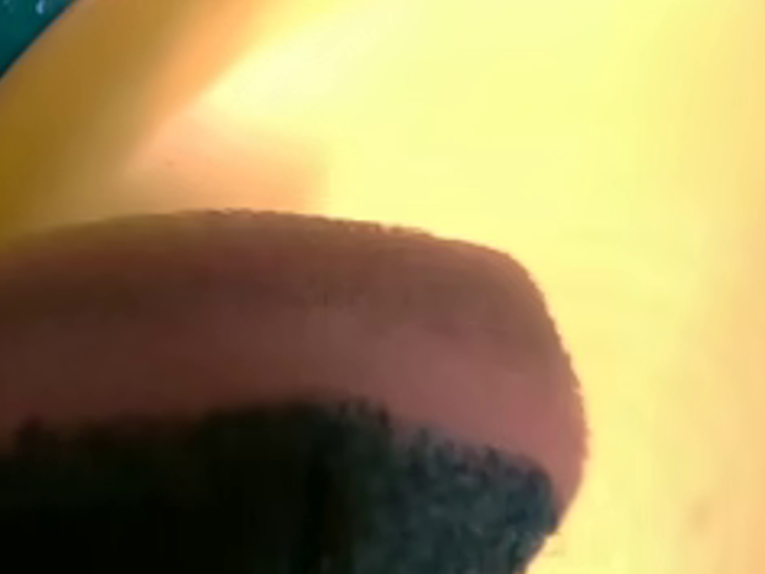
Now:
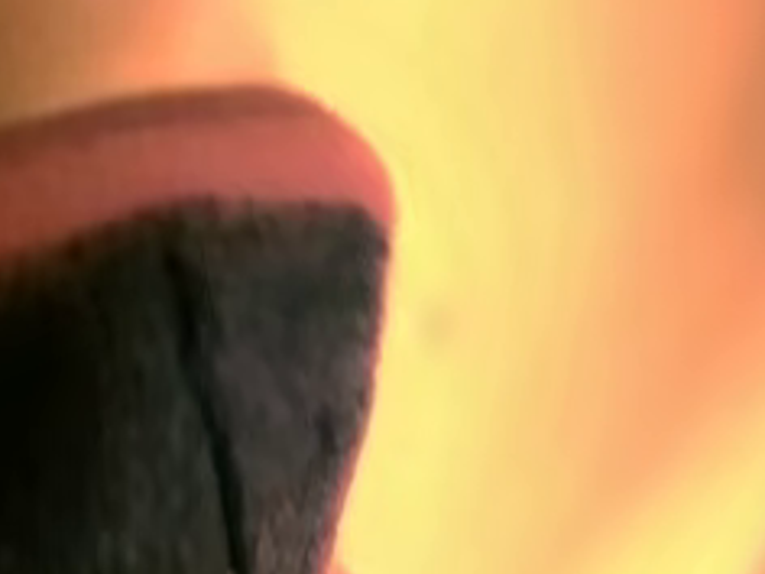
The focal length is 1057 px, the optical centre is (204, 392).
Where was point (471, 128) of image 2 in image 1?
[670, 404]
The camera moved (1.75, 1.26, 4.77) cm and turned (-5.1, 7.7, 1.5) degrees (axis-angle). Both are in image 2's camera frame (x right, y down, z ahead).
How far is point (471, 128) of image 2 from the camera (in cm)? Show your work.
In image 1: (670, 404)
Lens distortion: small
Without the rotation = (670, 404) rotated by (5.1, -7.7, -1.5) degrees = (509, 301)
Disparity in y = 301 - 128 = 173 px
Pixels from centre = 301 - 392 = -91 px
Depth = (focal length * move down - pixels from centre * move ahead) / disparity = (1057 * 1.26 - (-91) * 4.77) / 173 = (1331.82 - (-434.07)) / 173 = 1765.89 / 173 = 10.2 cm
